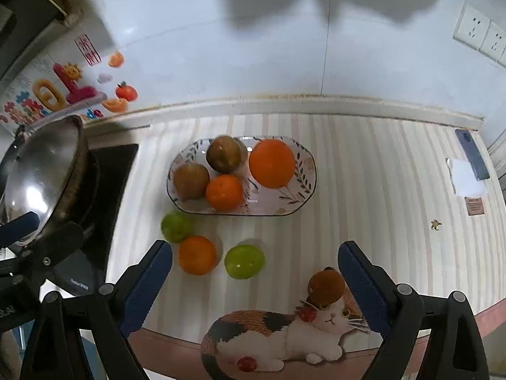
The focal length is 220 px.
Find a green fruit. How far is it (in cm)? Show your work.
Position in the image: (177, 226)
Endpoints: (169, 212), (185, 239)
Apparent span = √((185 − 169)² + (239 − 212)²) = 31 px
Real span ≈ 5.2 cm
Distance = focal length × real span / apparent span = 220 × 5.2 / 31 = 36.9 cm
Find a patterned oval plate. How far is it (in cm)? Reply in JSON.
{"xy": [302, 189], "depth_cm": 37.5}
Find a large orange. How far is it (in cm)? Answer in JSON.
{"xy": [271, 163], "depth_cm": 33.8}
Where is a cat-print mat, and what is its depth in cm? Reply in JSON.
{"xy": [287, 336], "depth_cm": 28.2}
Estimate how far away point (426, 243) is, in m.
0.31
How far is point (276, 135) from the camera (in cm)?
45.2
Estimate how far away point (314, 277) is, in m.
0.29
